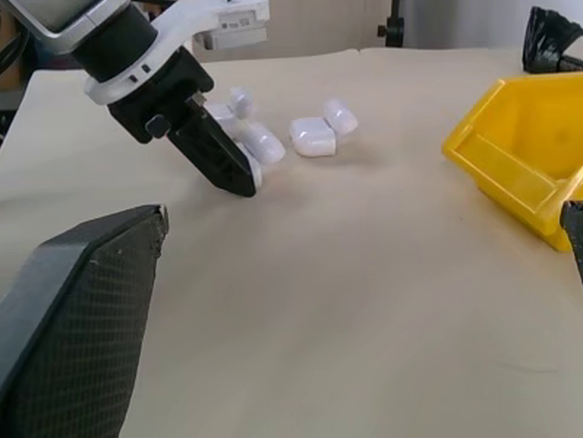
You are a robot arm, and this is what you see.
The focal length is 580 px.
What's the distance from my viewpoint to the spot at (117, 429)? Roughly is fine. 8 cm
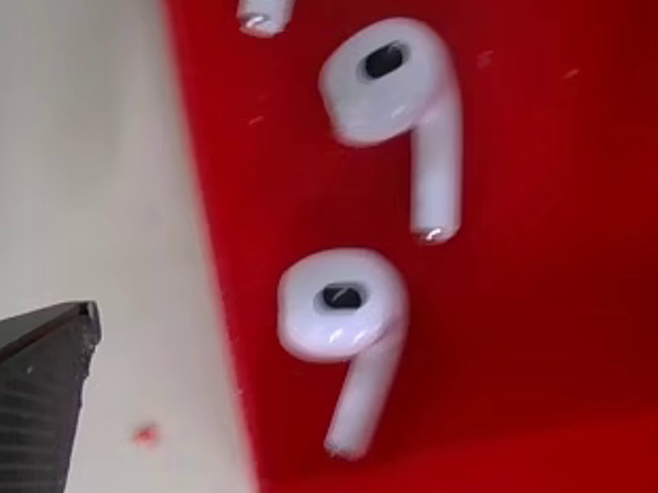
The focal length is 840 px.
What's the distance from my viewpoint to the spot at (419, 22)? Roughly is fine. 14 cm
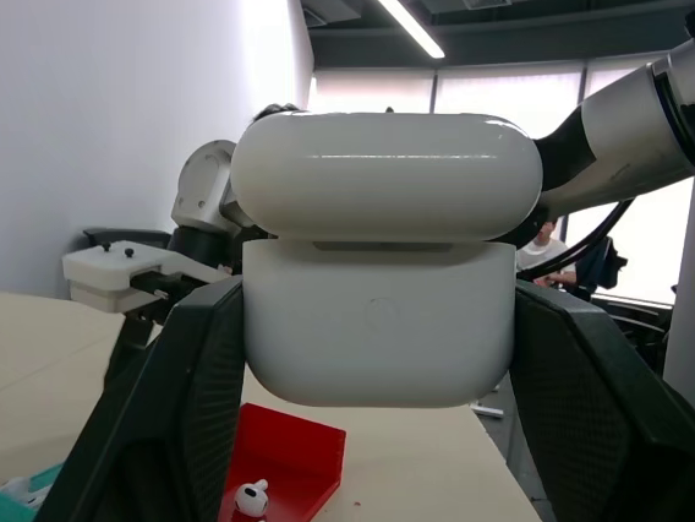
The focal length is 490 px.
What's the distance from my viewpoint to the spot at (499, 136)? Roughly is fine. 8 cm
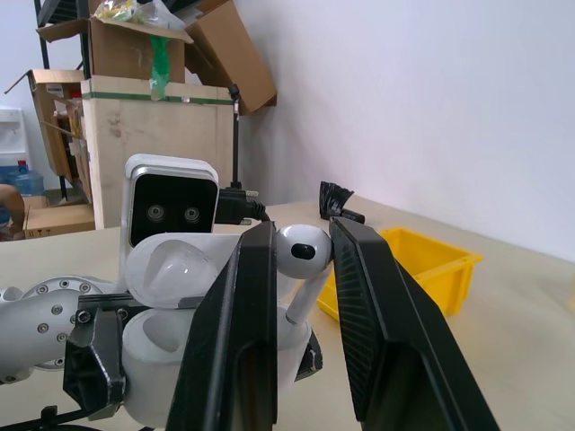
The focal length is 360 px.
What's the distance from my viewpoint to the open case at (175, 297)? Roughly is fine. 12 cm
